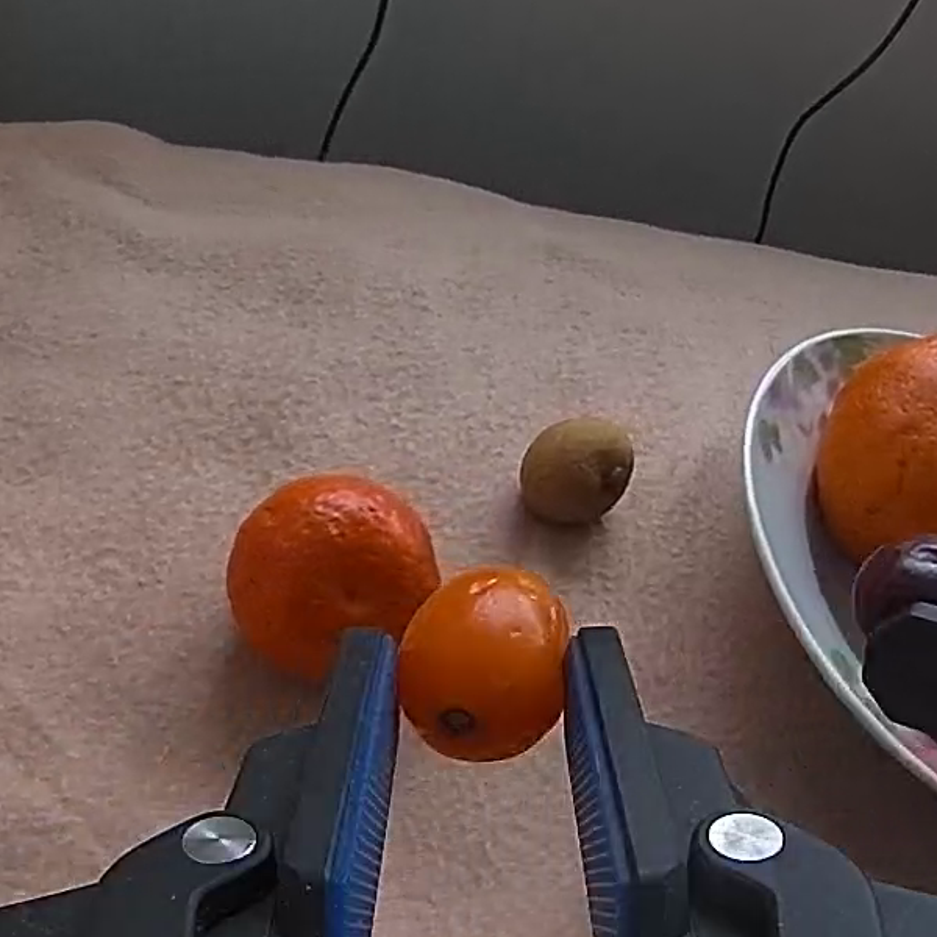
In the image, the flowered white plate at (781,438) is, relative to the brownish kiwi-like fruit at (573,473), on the right.
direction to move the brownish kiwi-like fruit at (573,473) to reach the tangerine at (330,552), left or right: left
